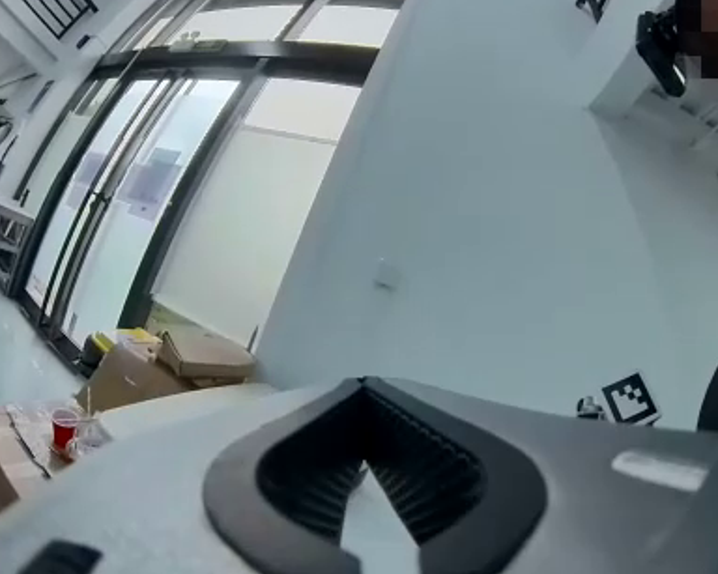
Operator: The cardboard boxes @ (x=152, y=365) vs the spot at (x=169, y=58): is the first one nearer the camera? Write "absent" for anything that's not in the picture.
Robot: Yep.
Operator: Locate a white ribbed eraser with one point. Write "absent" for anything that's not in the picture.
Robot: absent
